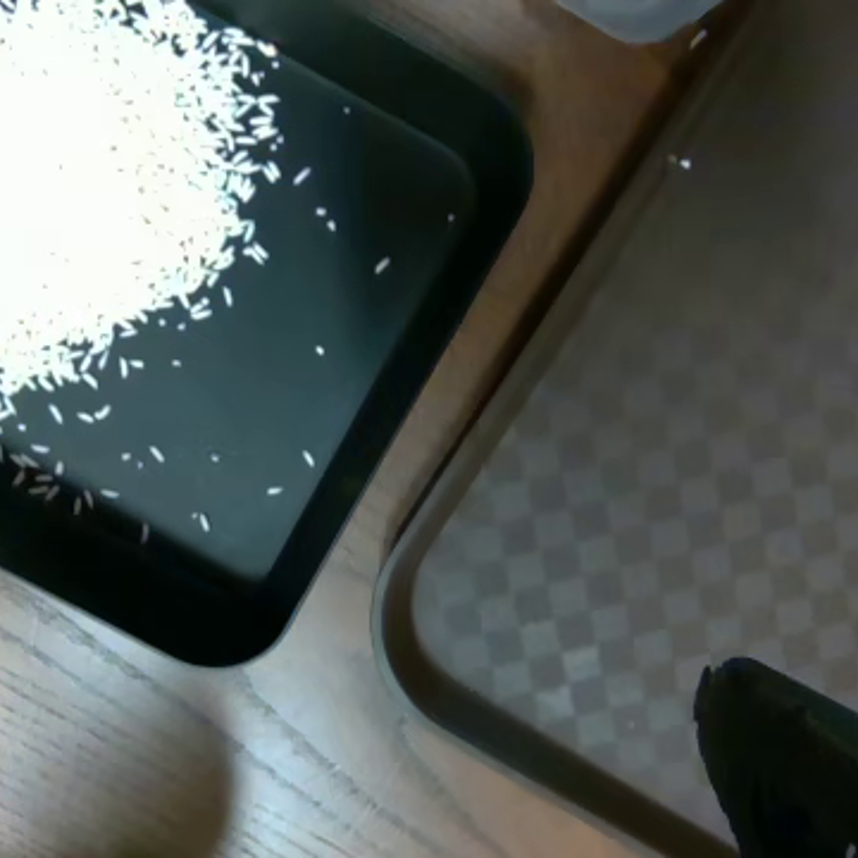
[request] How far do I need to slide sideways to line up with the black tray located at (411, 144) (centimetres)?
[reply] 2.4 centimetres right
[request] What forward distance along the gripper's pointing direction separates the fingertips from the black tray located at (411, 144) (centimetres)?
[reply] 19.2 centimetres
